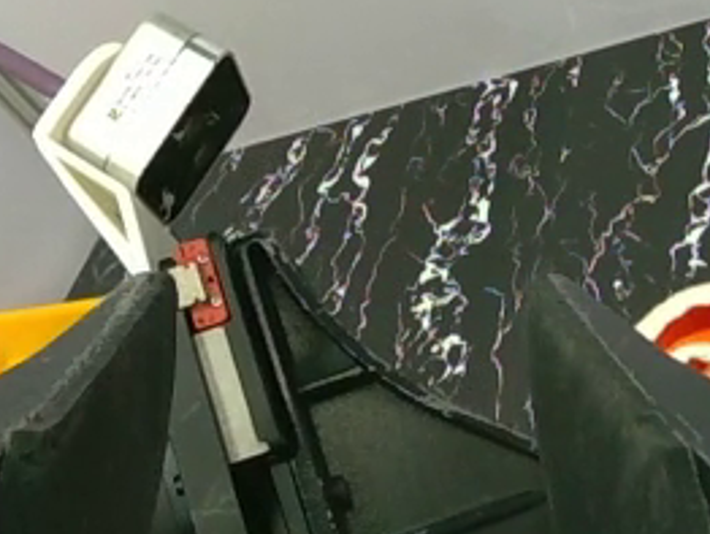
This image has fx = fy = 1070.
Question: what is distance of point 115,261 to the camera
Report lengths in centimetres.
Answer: Around 118.6 centimetres.

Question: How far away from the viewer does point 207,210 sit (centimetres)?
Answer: Around 115.1 centimetres.

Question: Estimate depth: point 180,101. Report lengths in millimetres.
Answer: Around 243 millimetres.

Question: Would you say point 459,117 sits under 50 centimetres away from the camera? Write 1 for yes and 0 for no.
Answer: 0

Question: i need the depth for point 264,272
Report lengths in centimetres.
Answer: Around 24.1 centimetres.

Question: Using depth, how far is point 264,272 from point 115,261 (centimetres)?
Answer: Around 97.6 centimetres.

